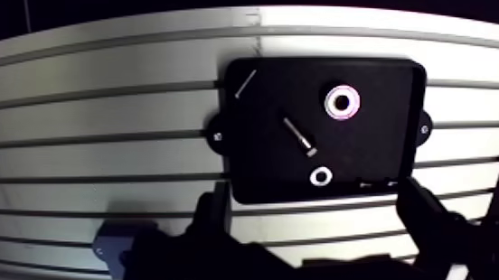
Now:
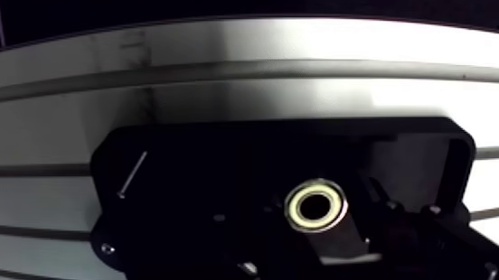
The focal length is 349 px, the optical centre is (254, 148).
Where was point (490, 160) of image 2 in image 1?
[441, 88]
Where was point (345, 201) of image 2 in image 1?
[358, 100]
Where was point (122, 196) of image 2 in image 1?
[237, 96]
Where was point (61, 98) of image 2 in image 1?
[205, 40]
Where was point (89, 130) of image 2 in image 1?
[219, 60]
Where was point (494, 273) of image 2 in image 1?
on the gripper
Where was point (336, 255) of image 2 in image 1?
[354, 141]
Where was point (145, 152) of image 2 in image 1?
[255, 70]
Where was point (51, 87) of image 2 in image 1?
[197, 34]
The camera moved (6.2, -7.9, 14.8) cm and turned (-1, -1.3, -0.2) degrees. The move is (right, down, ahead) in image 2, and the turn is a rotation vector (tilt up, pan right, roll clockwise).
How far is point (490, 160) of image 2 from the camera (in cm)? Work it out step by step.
Same point in image 1: (441, 88)
Lens distortion: too large to triangulate
Estimated depth ≈ 18.4 cm
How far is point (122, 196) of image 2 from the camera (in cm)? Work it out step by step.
Same point in image 1: (237, 96)
Lens distortion: too large to triangulate
Estimated depth ≈ 17.5 cm
